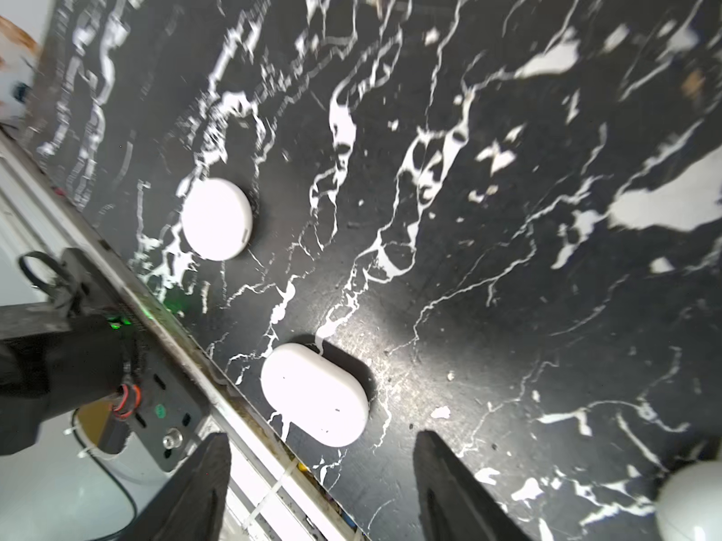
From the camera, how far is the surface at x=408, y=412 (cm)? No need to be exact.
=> 17 centimeters
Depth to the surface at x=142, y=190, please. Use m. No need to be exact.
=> 0.22 meters
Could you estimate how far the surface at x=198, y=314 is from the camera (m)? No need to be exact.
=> 0.21 meters
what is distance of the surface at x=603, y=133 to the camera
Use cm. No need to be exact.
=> 15 centimeters
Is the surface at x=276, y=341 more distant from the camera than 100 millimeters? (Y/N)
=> Y
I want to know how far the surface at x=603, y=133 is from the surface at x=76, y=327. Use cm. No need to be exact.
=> 33 centimeters
